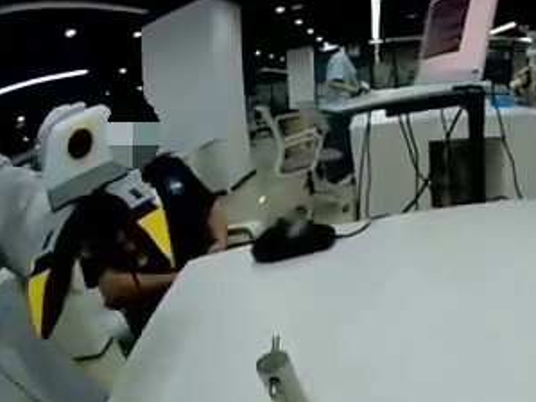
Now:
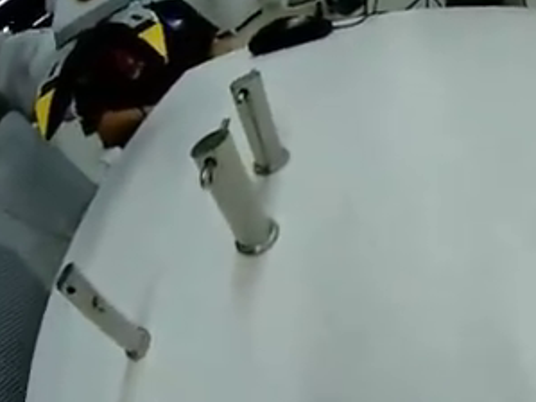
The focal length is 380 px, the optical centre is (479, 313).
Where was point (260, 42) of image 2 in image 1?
[265, 247]
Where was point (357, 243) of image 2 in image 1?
out of view
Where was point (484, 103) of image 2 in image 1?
[512, 353]
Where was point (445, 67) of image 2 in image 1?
[462, 301]
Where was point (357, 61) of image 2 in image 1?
[369, 291]
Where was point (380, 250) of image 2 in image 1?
out of view
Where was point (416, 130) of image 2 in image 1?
[452, 399]
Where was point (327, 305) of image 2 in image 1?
out of view
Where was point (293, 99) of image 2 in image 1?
[310, 341]
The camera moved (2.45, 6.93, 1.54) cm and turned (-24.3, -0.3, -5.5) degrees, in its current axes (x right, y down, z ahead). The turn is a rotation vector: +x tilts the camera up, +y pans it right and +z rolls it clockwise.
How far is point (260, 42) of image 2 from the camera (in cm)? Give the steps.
Same point in image 1: (265, 247)
Lens distortion: too large to triangulate
Depth by eye ≈ 31.4 cm
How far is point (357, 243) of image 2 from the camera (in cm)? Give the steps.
Same point in image 1: out of view, so can't triangulate
Depth by eye ≈ 17.2 cm
